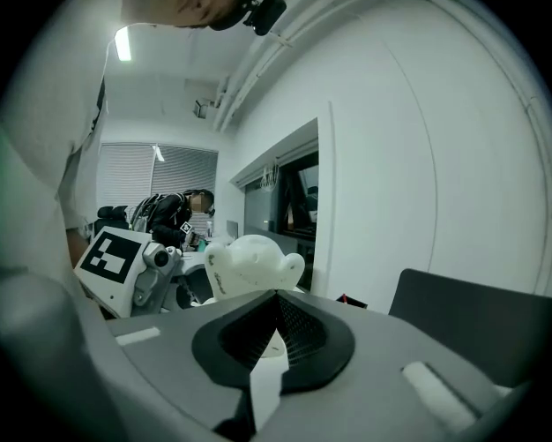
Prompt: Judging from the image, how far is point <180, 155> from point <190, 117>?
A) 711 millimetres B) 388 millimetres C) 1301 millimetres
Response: A

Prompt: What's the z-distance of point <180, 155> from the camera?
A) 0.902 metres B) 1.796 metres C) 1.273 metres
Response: B

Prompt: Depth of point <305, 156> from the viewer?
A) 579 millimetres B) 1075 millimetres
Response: B

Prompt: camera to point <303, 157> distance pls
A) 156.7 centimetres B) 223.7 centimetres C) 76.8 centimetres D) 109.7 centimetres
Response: D

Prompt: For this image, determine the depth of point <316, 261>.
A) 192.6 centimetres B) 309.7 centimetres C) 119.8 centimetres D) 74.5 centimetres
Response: D

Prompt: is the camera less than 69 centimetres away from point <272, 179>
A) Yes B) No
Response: B

